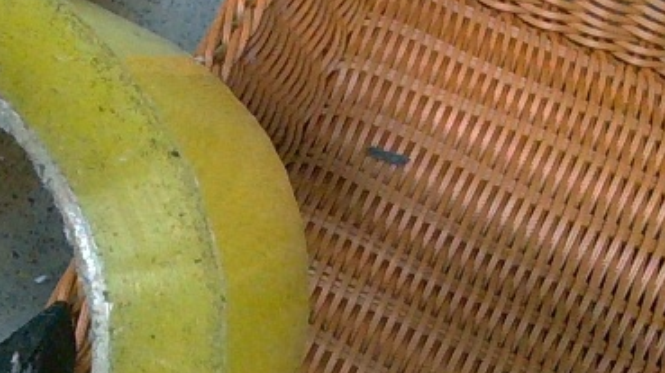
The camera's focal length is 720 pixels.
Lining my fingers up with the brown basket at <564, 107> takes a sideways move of 10 cm to the right.
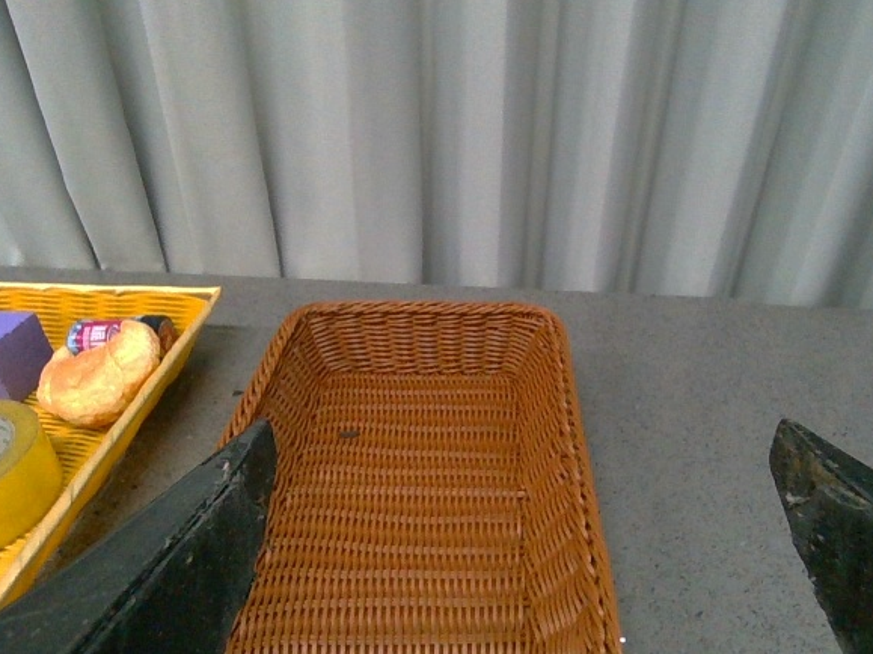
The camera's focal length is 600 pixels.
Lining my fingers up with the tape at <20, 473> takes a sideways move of 30 cm to the left.
